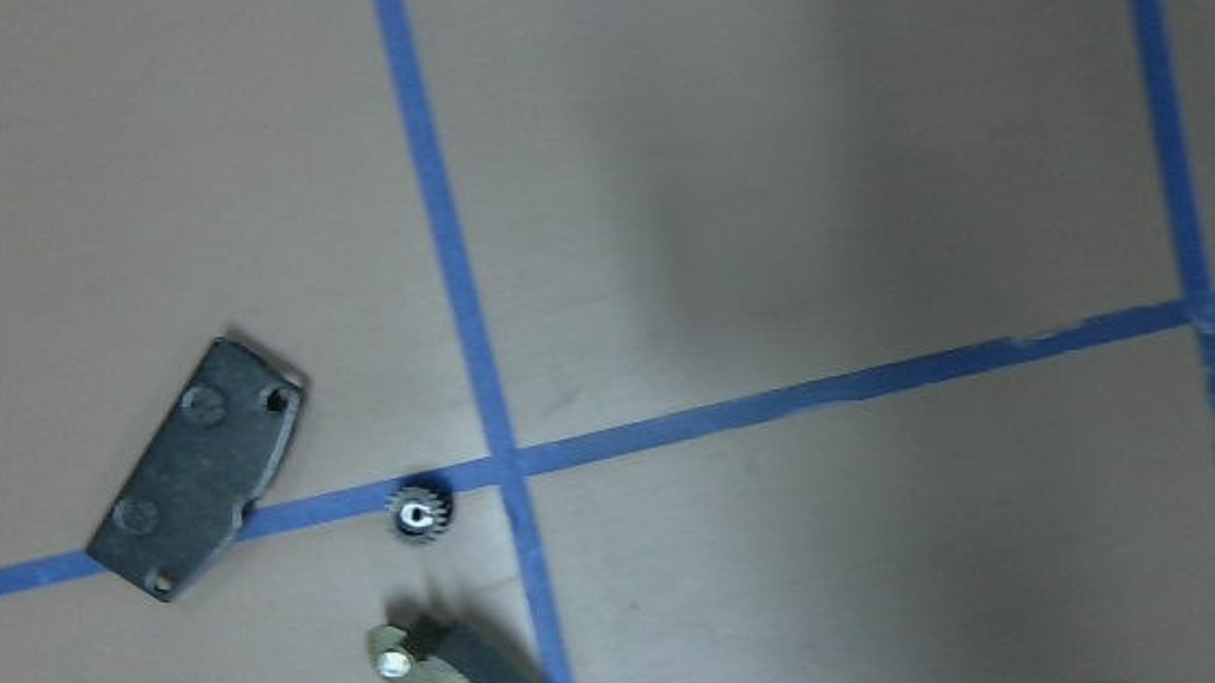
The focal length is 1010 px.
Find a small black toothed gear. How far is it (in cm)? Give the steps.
Location: (422, 510)
Edges: (392, 515), (451, 515)
Span in pixels = 451 - 392 = 59 px
Physical span ≈ 2.0 cm
Distance = focal length × physical span / span in pixels = 1010 × 2.0 / 59 = 34.2 cm
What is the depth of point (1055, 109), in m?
0.33
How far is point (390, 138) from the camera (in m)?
0.34
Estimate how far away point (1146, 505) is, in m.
0.35
